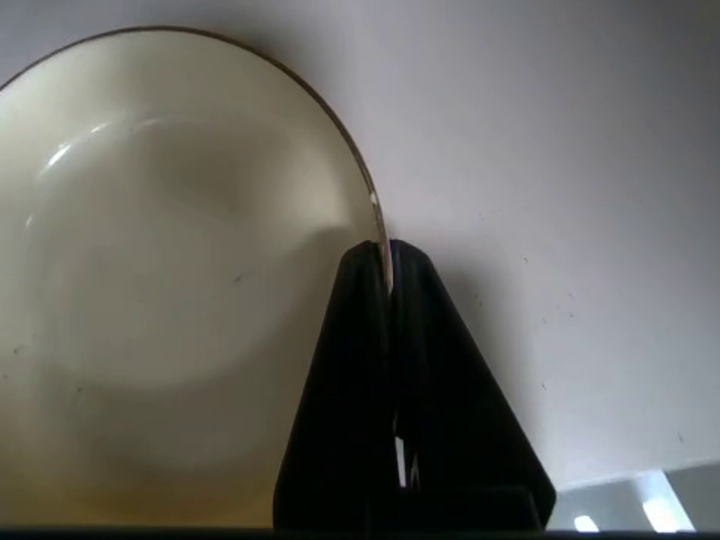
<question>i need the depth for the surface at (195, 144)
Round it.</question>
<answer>~7in.</answer>
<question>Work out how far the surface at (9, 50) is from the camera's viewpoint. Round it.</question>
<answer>~7in.</answer>
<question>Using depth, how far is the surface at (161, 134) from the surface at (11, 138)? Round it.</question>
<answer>~2in.</answer>
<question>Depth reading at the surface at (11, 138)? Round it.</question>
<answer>~6in.</answer>
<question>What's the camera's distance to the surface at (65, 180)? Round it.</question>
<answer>~7in.</answer>
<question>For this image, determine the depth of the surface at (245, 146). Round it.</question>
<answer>~7in.</answer>
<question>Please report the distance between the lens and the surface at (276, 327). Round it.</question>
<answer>~7in.</answer>
